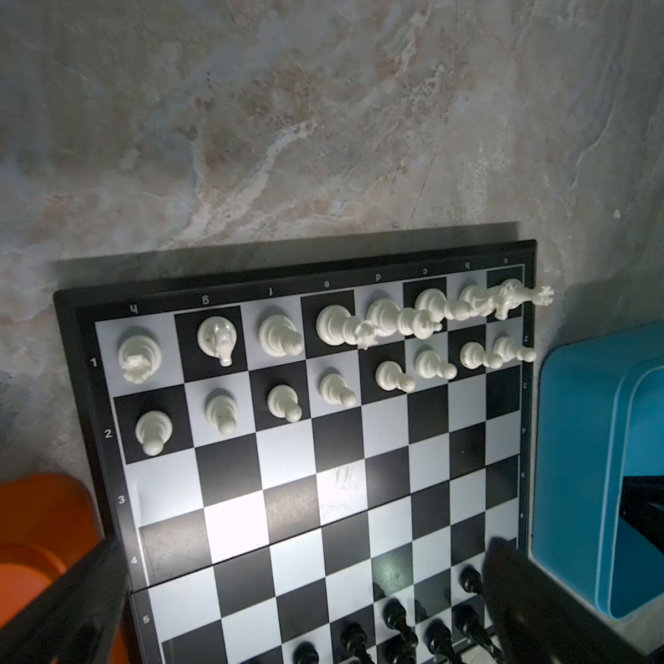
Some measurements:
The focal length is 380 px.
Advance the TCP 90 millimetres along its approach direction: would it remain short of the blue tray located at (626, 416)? Yep
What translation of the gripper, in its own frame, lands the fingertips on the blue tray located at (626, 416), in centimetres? In the gripper frame, the offset from the fingertips to the blue tray located at (626, 416) is 20.9 centimetres to the right, 5.9 centimetres down and 13.0 centimetres forward.
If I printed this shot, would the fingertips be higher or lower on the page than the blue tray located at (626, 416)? In the shot, the fingertips appear lower than the blue tray located at (626, 416).
